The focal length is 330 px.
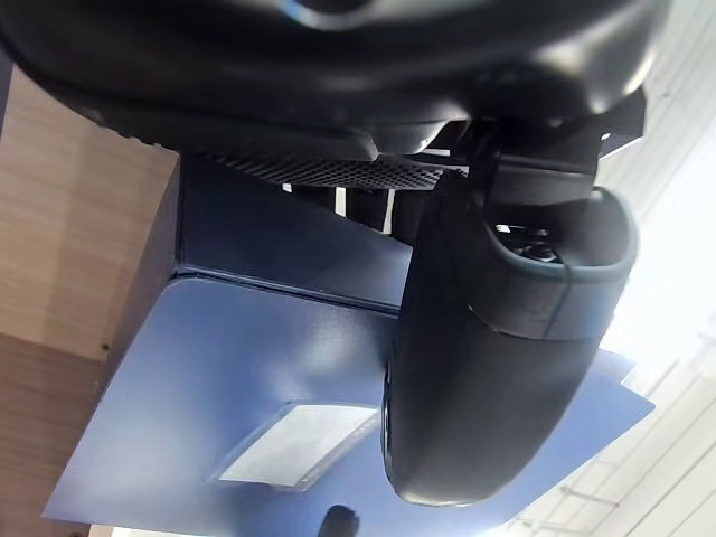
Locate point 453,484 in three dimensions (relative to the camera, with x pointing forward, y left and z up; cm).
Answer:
(7.7, -1.9, -4.6)

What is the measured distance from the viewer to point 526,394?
0.190ft

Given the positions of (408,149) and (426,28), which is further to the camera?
(408,149)

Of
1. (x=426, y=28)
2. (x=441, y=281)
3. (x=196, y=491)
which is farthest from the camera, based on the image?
(x=196, y=491)

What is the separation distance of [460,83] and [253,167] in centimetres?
6.7

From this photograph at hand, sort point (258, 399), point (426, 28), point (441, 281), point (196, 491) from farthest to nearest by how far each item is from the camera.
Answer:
1. point (196, 491)
2. point (258, 399)
3. point (441, 281)
4. point (426, 28)

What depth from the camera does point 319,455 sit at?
170 mm

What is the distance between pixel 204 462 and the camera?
0.156m

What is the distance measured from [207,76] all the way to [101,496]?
8.06 inches

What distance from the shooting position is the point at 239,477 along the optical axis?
0.563 feet

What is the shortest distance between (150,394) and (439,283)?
4.47 inches

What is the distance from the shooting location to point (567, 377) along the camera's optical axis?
0.187ft

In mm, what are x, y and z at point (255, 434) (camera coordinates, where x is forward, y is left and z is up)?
(147, 51, -65)

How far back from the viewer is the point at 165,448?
143mm

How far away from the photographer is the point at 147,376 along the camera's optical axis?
11.1cm

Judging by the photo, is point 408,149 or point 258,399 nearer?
point 408,149

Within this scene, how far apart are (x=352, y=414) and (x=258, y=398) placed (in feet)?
0.135

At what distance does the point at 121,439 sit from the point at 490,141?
0.550 feet

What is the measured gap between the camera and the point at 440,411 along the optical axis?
65mm

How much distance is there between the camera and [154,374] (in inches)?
4.36

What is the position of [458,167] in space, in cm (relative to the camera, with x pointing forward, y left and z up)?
(9.5, -2.4, 3.4)

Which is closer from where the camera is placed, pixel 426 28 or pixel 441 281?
pixel 426 28

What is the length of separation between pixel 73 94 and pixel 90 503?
0.199 m
